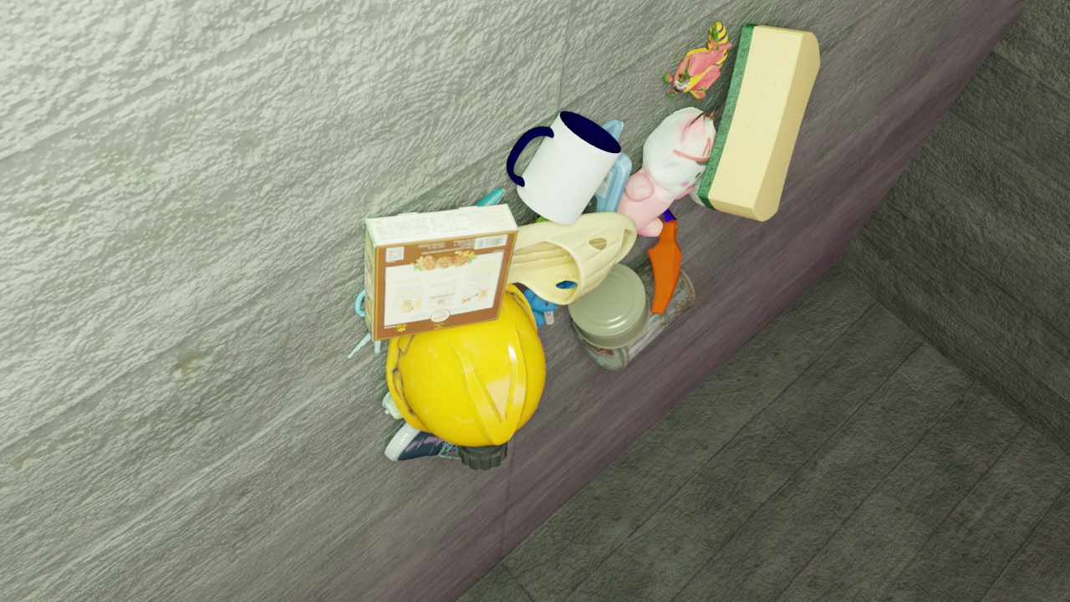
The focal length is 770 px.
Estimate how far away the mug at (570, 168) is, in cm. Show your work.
Edges: (591, 120), (532, 211)
Physical span ≈ 11.8 cm
Apparent span = √((591 − 532)² + (211 − 120)²) = 108 px
Depth = focal length × physical span / apparent span = 770 × 11.8 / 108 = 84.1 cm
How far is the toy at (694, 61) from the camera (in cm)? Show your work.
Edges: (727, 35), (670, 97)
Physical span ≈ 10.4 cm
Apparent span = √((727 − 670)² + (97 − 35)²) = 84 px
Depth = focal length × physical span / apparent span = 770 × 10.4 / 84 = 95.3 cm
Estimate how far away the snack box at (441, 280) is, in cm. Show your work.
Edges: (364, 269), (509, 269)
Physical span ≈ 14.8 cm
Apparent span = 509 − 364 = 145 px
Depth = focal length × physical span / apparent span = 770 × 14.8 / 145 = 78.6 cm
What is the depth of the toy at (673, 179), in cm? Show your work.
Edges: (701, 110), (645, 237)
Physical span ≈ 19.1 cm
Apparent span = √((701 − 645)² + (237 − 110)²) = 139 px
Depth = focal length × physical span / apparent span = 770 × 19.1 / 139 = 105.8 cm
